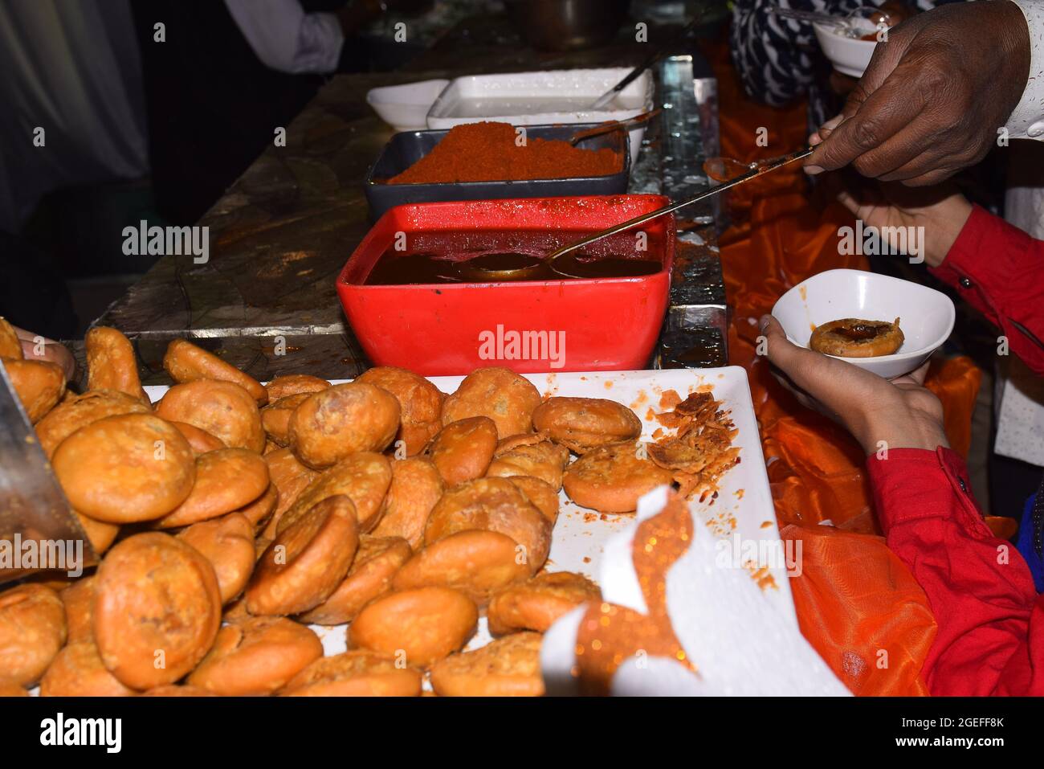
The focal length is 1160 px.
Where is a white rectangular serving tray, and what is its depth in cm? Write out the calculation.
Position in the image: (594, 528)
Opposite edges: (150, 397), (761, 455)
Span in the image = sqrt((761 - 150)**2 + (455 - 397)**2) = 614 px
Actual span ~ 36.7 cm
Depth = focal length * actual span / span in the image = 1160 * 36.7 / 614 = 69.3 cm
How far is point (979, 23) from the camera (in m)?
0.880
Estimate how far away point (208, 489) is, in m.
0.635
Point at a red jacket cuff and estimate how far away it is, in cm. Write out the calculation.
Position in the image: (921, 486)
Opposite edges: (870, 480), (971, 491)
Span in the image = sqrt((971 - 870)**2 + (491 - 480)**2) = 102 px
Actual span ~ 6.8 cm
Depth = focal length * actual span / span in the image = 1160 * 6.8 / 102 = 77.3 cm
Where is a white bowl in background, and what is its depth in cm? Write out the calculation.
Position in the image: (543, 98)
Opposite edges: (432, 104), (651, 96)
Span in the image = sqrt((651 - 432)**2 + (104 - 96)**2) = 219 px
Actual span ~ 24.5 cm
Depth = focal length * actual span / span in the image = 1160 * 24.5 / 219 = 129.8 cm
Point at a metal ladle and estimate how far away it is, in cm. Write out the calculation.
Position in the image: (641, 219)
Opposite edges: (472, 279), (810, 147)
Span in the image = sqrt((810 - 472)**2 + (279 - 147)**2) = 363 px
Actual span ~ 26.3 cm
Depth = focal length * actual span / span in the image = 1160 * 26.3 / 363 = 84.0 cm
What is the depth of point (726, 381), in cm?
75.6
